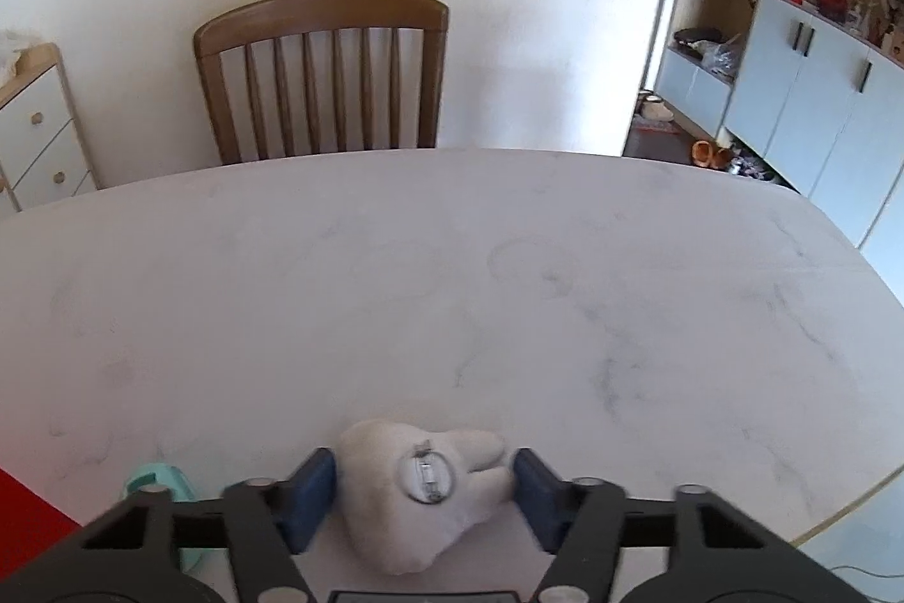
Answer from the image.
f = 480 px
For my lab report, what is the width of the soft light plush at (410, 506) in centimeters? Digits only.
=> 5.3
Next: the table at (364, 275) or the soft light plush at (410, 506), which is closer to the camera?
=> soft light plush
